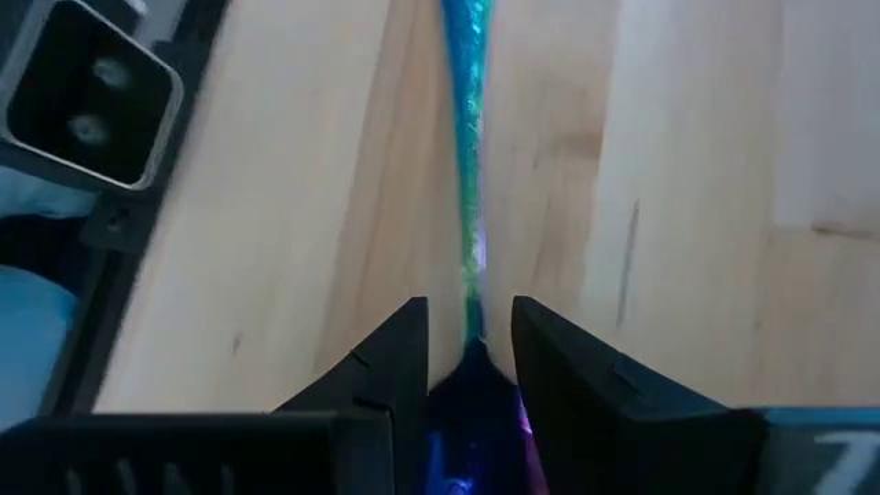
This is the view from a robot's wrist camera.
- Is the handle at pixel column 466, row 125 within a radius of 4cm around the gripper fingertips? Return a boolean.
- false
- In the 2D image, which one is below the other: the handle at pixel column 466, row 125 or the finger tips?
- the finger tips
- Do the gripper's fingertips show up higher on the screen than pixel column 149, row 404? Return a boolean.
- true
